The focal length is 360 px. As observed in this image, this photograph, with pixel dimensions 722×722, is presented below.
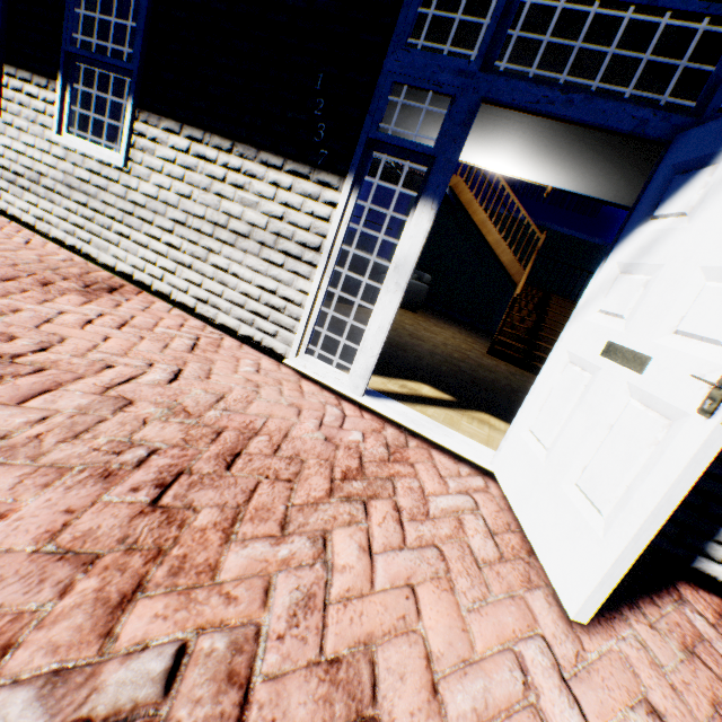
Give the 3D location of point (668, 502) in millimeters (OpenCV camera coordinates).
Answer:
(1132, 521, 1329)

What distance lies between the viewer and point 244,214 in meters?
3.04

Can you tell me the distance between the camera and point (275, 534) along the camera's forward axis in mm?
1478

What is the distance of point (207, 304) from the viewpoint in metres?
3.34

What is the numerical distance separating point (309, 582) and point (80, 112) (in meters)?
4.98

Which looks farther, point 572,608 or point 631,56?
point 631,56

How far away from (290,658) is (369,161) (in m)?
2.83

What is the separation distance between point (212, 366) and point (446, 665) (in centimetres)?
223

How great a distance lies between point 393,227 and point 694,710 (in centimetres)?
1198

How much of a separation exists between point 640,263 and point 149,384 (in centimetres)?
277

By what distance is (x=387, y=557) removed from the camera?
1.59 m

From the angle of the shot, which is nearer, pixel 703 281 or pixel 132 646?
pixel 132 646

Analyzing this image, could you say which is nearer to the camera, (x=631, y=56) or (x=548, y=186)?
(x=631, y=56)

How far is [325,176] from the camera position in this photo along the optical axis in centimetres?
273

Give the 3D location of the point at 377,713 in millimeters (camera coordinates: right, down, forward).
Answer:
(47, 1005, 1029)

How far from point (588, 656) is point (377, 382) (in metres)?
2.27

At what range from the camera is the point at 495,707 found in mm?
1168

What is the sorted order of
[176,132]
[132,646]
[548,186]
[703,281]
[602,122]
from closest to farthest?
[132,646], [703,281], [602,122], [176,132], [548,186]

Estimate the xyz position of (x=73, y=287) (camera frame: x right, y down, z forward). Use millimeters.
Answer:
(-2436, -627, 3062)

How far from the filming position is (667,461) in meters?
1.35

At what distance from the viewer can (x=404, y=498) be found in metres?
2.05

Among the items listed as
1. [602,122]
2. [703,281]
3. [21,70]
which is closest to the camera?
[703,281]

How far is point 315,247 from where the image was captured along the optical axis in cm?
286
